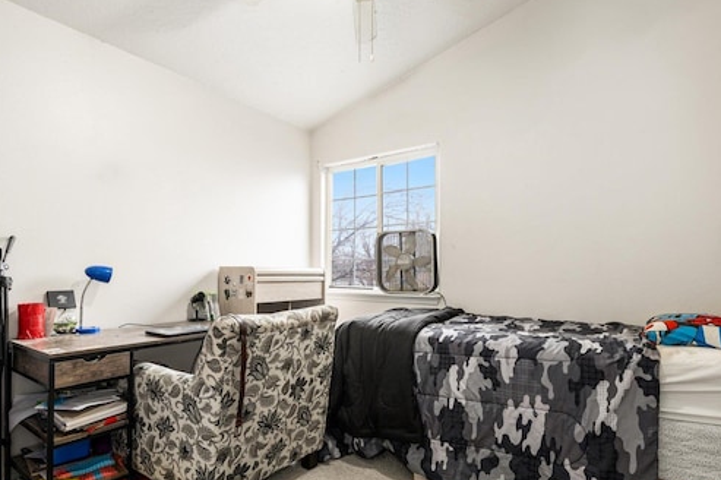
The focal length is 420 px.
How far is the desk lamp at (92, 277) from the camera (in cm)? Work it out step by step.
Edge pixels: (99, 265), (88, 334)
Physical size ≈ 38.7 cm
Size in pixels = sqrt((99 - 88)^2 + (334 - 265)^2) = 70 px
Depth = focal length * physical size / size in pixels = 420 * 38.7 / 70 = 232.2 cm
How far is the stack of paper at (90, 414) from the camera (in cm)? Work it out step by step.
Edge pixels: (54, 422), (126, 409)
Physical size ≈ 32.8 cm
Size in pixels = sqrt((126 - 54)^2 + (422 - 409)^2) = 73 px
Depth = focal length * physical size / size in pixels = 420 * 32.8 / 73 = 188.7 cm
